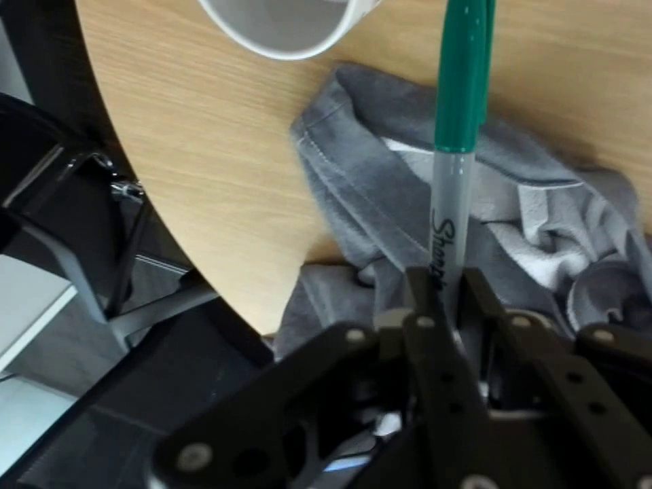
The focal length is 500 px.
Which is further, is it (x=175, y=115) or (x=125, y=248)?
(x=125, y=248)

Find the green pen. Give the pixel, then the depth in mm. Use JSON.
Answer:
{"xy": [454, 136], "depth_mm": 142}

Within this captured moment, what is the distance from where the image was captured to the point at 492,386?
131mm

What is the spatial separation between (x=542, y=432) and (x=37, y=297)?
2039 millimetres

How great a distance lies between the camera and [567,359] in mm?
102

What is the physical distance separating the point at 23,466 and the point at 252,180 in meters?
0.812

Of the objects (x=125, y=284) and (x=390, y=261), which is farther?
(x=125, y=284)

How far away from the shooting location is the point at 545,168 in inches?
12.27

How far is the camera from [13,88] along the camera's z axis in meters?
1.482

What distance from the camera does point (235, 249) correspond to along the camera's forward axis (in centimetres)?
55.8

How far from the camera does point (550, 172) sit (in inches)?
12.26

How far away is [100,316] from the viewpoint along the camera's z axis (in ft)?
3.595

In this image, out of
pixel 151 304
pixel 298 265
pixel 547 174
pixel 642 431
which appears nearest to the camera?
pixel 642 431

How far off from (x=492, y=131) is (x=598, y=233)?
4.16 inches

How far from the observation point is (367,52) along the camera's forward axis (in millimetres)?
346

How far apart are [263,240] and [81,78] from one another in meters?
1.238

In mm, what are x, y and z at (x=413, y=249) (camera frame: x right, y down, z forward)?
(68, 4, 383)

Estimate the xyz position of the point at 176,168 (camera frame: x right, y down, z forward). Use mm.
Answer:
(-146, -75, 500)
